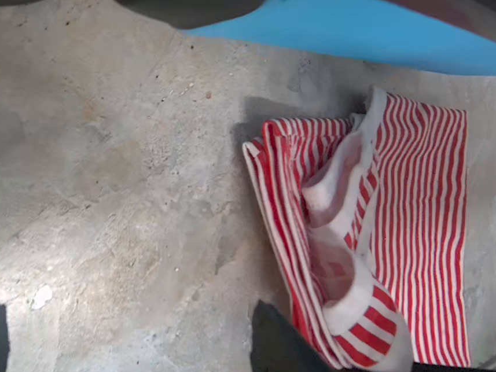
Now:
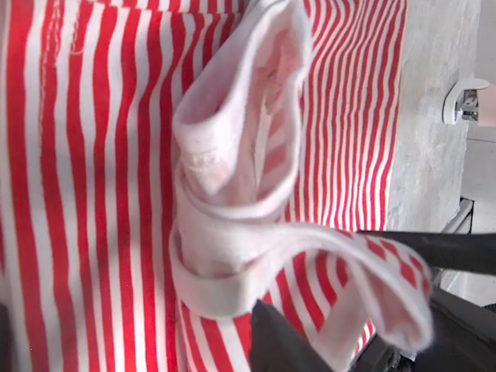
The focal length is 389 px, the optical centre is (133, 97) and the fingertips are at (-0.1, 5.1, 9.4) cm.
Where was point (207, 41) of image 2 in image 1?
[330, 149]
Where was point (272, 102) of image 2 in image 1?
[355, 179]
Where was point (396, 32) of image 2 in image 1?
[459, 142]
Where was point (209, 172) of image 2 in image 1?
[316, 210]
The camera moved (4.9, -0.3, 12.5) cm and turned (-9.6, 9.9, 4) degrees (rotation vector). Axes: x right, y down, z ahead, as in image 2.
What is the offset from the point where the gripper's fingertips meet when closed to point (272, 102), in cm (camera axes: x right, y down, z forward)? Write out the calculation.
In image 1: (355, 179)
Lens distortion: small
Without the rotation = (355, 179) rotated by (9.6, -9.9, -4) degrees = (273, 97)
Disparity in y = 97 − 102 = -5 px, too small to triangulate
Estimated depth ≈ 13.0 cm
Right of the camera = (x − centre x) × depth ÷ focal length = (272 − 133) × 13.0 ÷ 389 = 4.6 cm
Down from the camera = (y − centre y) × depth ÷ focal length = (102 − 97) × 13.0 ÷ 389 = 0.2 cm
Offset = (right, down, depth) − fingertips = (4.6, 0.2, 13.0) − (-0.1, 5.1, 9.4) = (4.7, -4.9, 3.6) cm
Between the fingers? no
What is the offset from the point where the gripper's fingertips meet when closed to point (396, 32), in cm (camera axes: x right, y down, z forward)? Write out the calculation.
In image 1: (459, 142)
Lens distortion: small
Without the rotation = (459, 142) rotated by (9.6, -9.9, -4) degrees = (358, 57)
Disparity in x = 358 − 396 = -38 px
Pixels from centre = 358 − 133 = 225 px
Depth = (focal length × move right − pixels from centre × move ahead) ÷ disparity = (389 × 4.9 − 225 × 12.5) ÷ (-38) = (1906.1 − 2812.5) ÷ (-38) = -906.4 ÷ (-38) = 23.9 cm
Right of the camera ≈ 16.2 cm
Down from the camera ≈ -3.8 cm
Offset = (right, down, depth) − fingertips = (16.2, -3.8, 23.9) − (-0.1, 5.1, 9.4) = (16.3, -8.9, 14.5) cm
Between the fingers? no
